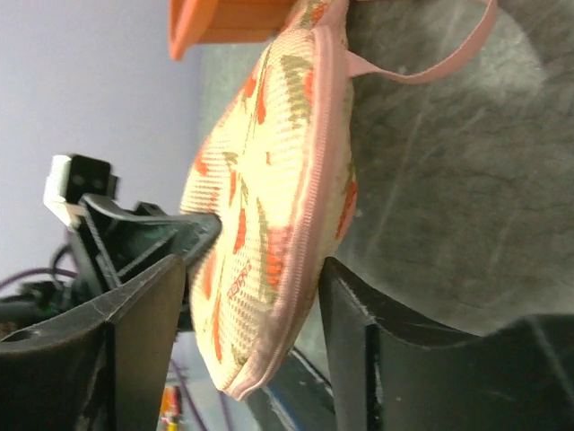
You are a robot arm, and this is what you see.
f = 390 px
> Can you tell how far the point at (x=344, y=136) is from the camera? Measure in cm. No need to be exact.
About 12 centimeters
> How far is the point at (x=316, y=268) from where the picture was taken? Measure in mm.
About 130 millimeters
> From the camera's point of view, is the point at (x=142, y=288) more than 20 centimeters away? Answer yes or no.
No
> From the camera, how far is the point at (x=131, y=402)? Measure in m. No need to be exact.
About 0.09 meters
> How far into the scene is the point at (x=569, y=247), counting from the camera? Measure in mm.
About 149 millimeters
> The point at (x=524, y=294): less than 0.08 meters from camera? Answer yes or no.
No
